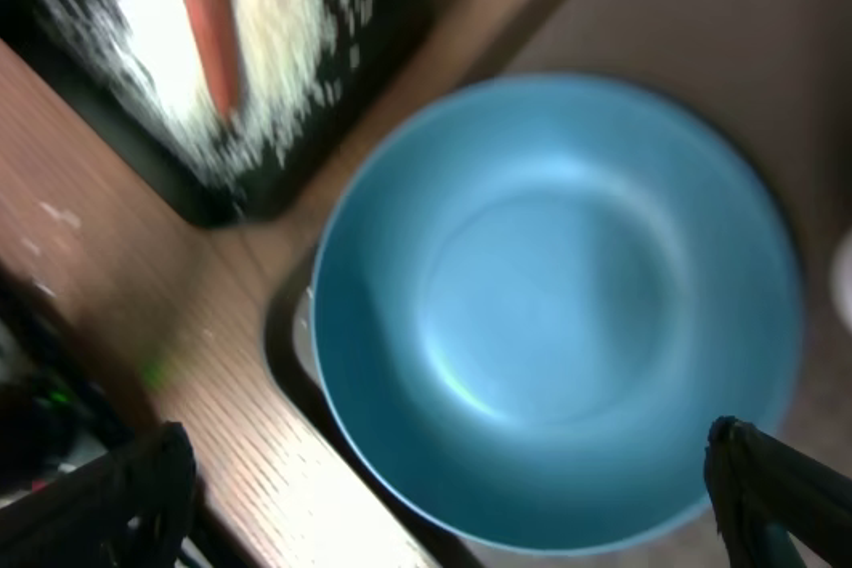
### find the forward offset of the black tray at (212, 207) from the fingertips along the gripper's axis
22 cm

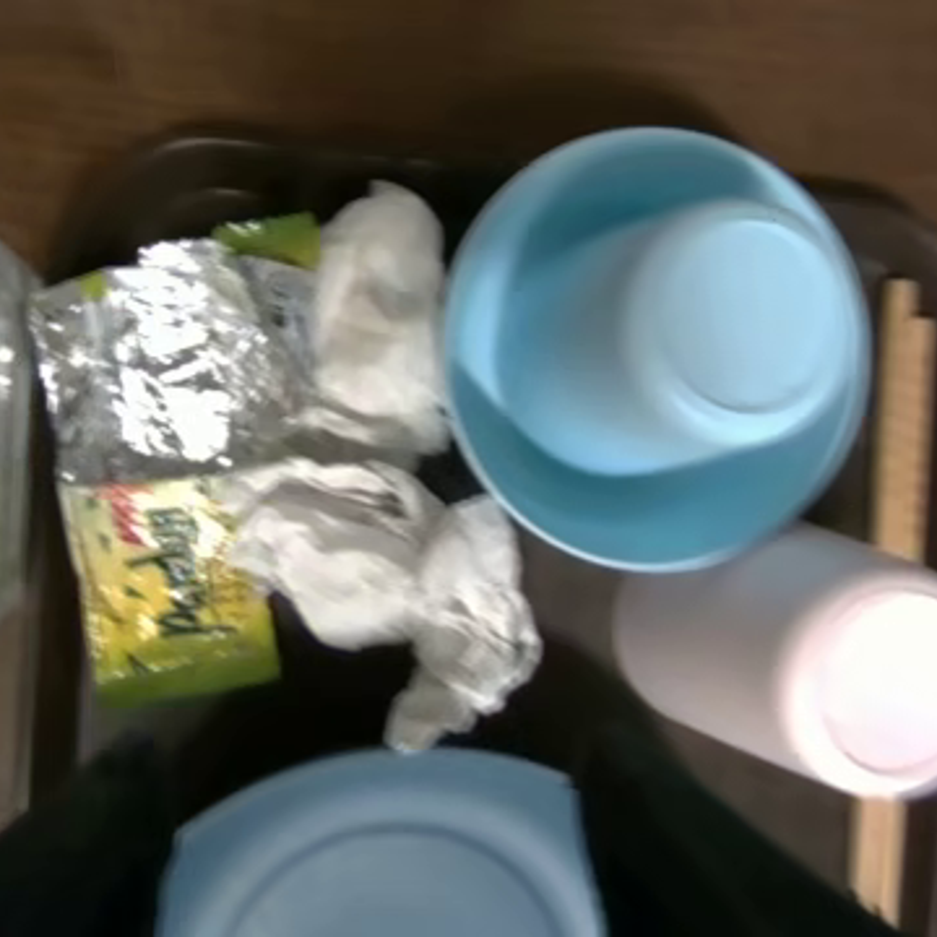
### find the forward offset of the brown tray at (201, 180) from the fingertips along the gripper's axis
21 cm

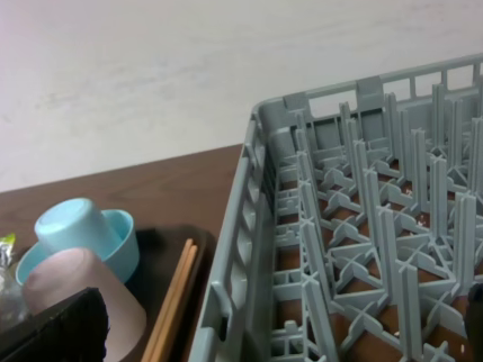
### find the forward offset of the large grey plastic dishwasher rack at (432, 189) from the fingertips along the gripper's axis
21 cm

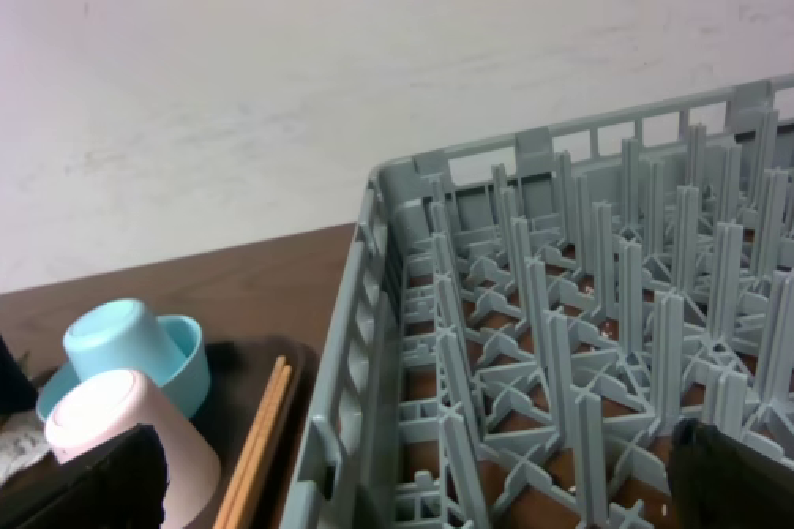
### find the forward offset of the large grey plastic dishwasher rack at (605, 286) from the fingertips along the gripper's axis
26 cm

